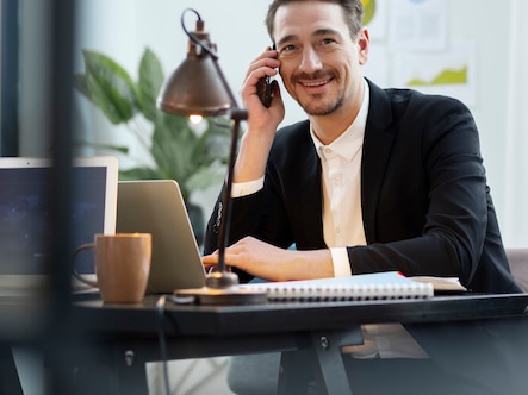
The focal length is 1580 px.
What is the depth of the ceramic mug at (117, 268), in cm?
254.0
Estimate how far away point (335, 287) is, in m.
2.542
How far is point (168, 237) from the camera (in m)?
2.809
